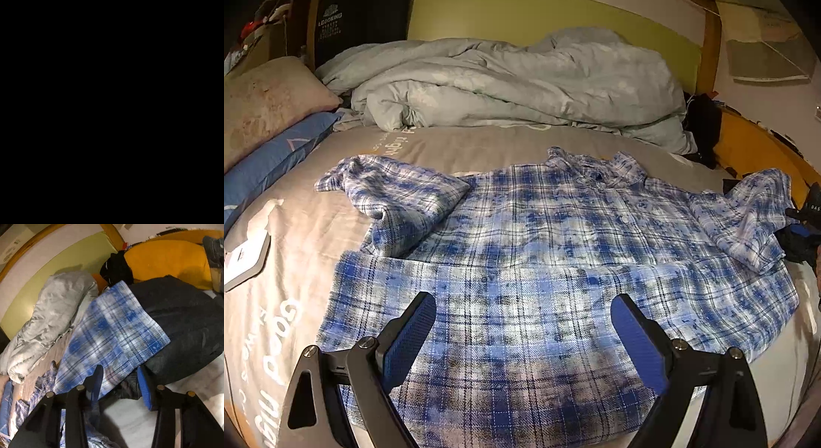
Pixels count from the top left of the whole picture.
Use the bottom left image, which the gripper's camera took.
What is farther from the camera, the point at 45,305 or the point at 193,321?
the point at 45,305

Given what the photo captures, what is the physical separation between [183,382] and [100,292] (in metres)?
0.618

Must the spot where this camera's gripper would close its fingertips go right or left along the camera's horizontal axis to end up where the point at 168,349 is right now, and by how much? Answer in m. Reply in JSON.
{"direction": "right", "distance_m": 0.059}

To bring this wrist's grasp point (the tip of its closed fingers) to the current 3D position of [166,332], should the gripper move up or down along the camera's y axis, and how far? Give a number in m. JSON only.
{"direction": "up", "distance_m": 0.046}

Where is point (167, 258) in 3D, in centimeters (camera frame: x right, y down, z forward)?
(20.2, -30.1, 28.1)

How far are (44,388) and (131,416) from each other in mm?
404

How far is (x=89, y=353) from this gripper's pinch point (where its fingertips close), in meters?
0.048

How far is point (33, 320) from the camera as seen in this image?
56.0cm

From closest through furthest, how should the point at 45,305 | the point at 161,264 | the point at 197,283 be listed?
the point at 197,283 < the point at 161,264 < the point at 45,305

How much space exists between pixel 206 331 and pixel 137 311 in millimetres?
106

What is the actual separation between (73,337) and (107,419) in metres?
0.167

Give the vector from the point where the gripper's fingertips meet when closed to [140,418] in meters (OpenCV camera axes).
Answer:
(0.035, 0.098, 0.007)

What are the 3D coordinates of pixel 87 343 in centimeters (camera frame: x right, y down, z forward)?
(-3.5, 1.1, 14.7)

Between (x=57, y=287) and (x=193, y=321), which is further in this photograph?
(x=57, y=287)

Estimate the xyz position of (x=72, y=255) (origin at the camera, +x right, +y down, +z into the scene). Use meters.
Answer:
(-0.359, -0.697, 0.677)

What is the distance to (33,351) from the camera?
1.775ft

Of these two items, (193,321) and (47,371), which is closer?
(193,321)

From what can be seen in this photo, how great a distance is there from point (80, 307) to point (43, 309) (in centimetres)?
25.8

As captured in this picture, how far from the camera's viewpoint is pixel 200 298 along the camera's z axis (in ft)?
0.416

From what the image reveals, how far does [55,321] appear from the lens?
51.7cm

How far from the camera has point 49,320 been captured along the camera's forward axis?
529 mm

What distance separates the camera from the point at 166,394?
0.060m

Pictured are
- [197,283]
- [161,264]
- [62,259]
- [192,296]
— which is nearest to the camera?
[192,296]

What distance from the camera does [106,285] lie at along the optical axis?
2.171 feet

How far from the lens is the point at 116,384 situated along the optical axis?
0.408 ft

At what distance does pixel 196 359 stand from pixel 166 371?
50 mm

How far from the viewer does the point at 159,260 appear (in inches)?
12.73
